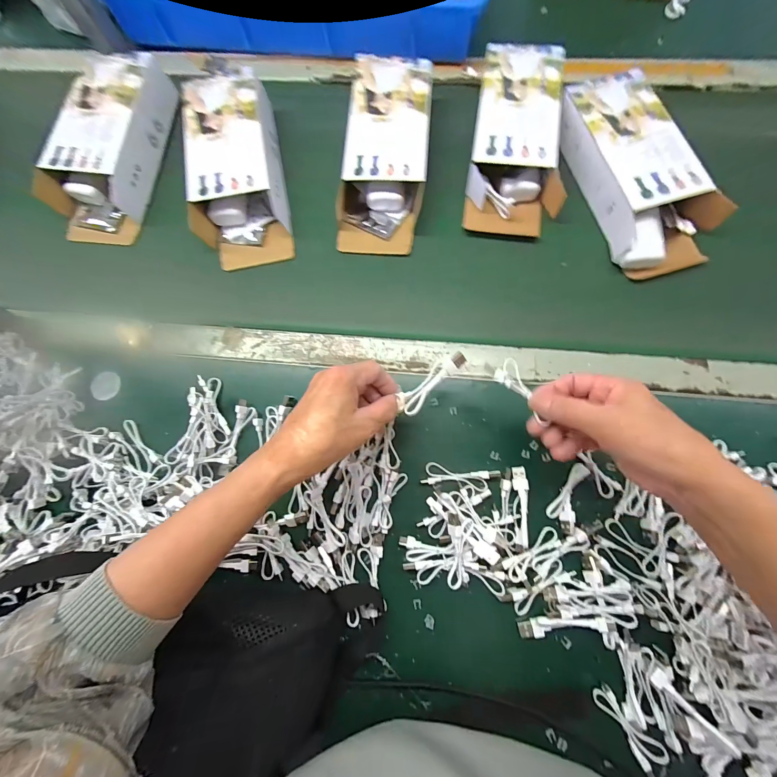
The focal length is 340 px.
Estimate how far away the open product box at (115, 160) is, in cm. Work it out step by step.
Endpoints: (135, 53), (75, 242)
Real span ≈ 27.2 cm
Span in pixels = √((135 - 75)² + (242 - 53)²) = 198 px
Distance = focal length · real span / span in pixels = 340 · 27.2 / 198 = 46.7 cm
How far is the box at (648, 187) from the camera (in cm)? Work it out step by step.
Endpoints: (601, 77), (689, 267)
Real span ≈ 25.9 cm
Span in pixels = √((689 - 601)² + (267 - 77)²) = 209 px
Distance = focal length · real span / span in pixels = 340 · 25.9 / 209 = 42.1 cm
